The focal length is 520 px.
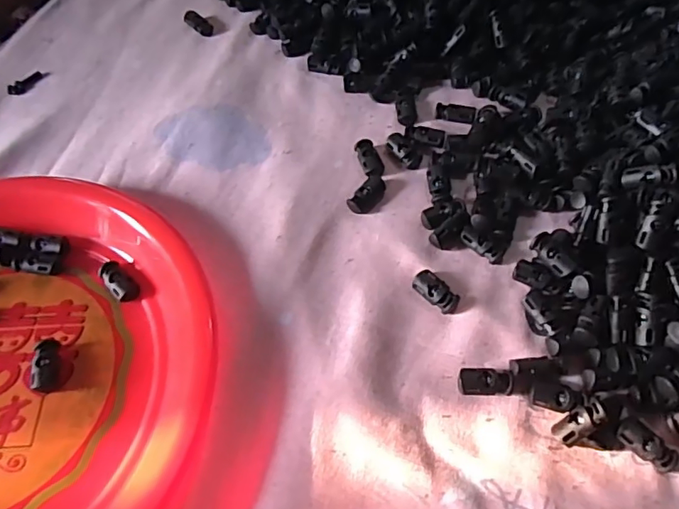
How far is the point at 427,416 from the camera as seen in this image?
266mm

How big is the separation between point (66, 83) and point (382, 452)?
36.5 cm

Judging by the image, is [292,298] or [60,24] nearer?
[292,298]

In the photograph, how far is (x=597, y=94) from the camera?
0.351 m

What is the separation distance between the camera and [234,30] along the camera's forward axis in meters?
0.426

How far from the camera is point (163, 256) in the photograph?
0.304 m

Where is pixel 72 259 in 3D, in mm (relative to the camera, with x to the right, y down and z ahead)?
(-165, 3, 319)

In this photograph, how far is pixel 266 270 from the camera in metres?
0.309

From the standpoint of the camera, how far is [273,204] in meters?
0.335

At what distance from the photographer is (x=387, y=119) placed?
370mm

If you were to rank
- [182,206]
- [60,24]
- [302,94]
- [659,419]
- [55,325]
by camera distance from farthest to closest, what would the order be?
[60,24] > [302,94] > [182,206] > [55,325] > [659,419]

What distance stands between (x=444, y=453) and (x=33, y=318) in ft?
0.788

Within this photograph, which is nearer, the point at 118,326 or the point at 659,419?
the point at 659,419

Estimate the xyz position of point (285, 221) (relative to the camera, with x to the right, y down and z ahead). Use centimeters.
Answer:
(-3.4, -2.1, 32.7)

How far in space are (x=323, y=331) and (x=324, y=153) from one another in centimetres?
13.1

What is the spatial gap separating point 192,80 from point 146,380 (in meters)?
0.233

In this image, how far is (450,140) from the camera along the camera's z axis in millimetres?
346

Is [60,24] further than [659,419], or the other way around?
[60,24]

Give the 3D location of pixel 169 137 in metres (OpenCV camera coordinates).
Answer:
(-0.120, -0.083, 0.367)

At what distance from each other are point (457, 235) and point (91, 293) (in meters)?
0.221

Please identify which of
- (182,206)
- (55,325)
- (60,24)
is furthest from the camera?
(60,24)

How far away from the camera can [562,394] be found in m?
0.261

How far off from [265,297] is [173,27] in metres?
0.270
